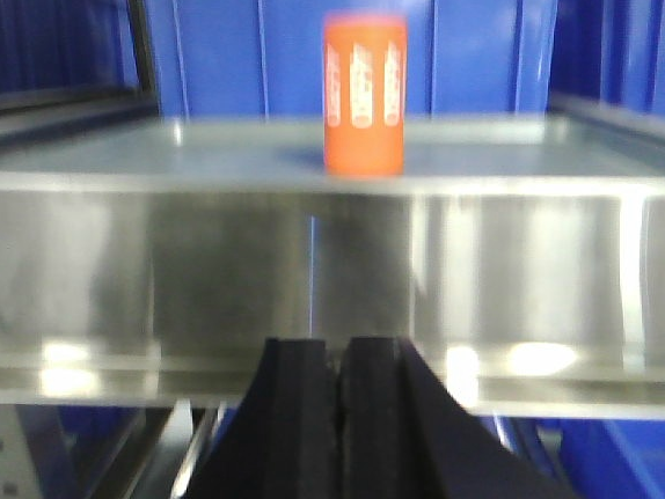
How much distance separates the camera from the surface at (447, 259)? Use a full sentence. As far as I can tell, the surface at (447, 259) is 231 mm from the camera.
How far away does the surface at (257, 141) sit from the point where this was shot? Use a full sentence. The z-distance from the camera to the surface at (257, 141) is 468 mm.
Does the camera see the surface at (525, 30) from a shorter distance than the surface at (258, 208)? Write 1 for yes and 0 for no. 0
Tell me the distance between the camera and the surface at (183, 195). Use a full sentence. The estimated depth of the surface at (183, 195) from the camera is 226 mm.
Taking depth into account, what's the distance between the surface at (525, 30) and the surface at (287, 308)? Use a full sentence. A string stretched from the surface at (525, 30) to the surface at (287, 308) would measure 328 mm.
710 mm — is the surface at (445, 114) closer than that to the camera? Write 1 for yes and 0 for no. 1
